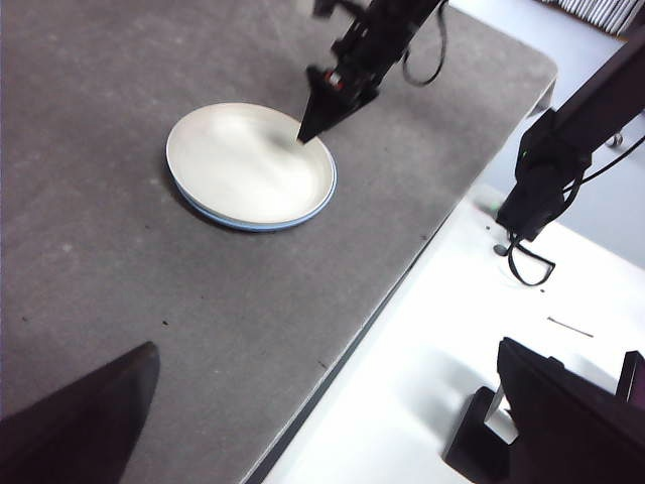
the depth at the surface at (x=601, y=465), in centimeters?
8.2 centimeters

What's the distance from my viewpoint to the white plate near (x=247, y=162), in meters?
0.590 meters

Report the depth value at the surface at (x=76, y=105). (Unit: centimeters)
60.5 centimeters

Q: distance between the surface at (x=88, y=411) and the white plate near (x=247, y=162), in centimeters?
52.0 centimeters

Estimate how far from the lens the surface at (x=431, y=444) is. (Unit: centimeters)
42.5 centimeters

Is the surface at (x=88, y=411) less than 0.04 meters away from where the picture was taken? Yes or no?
no

